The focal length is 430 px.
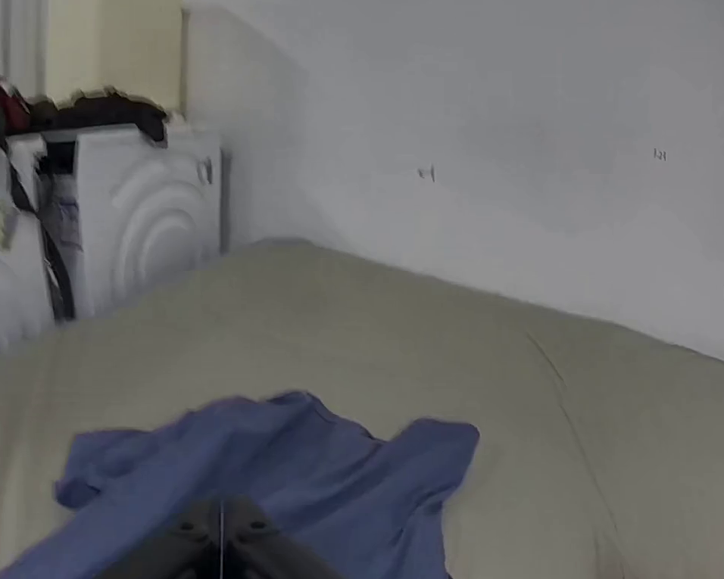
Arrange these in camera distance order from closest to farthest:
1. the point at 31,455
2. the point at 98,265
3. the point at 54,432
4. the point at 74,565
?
1. the point at 74,565
2. the point at 31,455
3. the point at 54,432
4. the point at 98,265

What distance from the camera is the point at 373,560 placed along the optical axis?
33.4 cm

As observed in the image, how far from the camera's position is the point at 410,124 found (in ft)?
3.799

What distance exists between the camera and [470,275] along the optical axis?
4.046 feet

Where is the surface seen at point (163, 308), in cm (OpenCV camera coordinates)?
(-35.9, 3.2, 72.1)

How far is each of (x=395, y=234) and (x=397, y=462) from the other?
88.9cm

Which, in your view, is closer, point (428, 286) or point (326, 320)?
point (326, 320)

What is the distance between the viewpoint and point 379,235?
1275mm

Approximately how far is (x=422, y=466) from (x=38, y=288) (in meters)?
0.724

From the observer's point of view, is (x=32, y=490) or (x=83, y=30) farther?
(x=83, y=30)

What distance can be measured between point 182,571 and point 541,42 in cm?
127.9

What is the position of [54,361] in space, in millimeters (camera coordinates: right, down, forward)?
(-439, 103, 502)

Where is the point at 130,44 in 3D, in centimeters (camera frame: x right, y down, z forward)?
(-58.7, -71.2, 95.6)

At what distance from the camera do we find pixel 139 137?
2.721ft

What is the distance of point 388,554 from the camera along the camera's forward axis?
34.0 centimetres

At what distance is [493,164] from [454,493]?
0.915 meters

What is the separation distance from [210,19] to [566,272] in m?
1.321

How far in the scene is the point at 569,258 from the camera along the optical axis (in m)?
1.139

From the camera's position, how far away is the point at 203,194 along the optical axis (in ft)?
3.709

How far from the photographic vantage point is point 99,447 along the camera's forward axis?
377 mm

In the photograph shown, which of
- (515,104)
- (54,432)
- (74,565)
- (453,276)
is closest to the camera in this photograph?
(74,565)

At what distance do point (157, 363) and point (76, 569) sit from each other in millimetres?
350

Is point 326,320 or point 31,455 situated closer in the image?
point 31,455
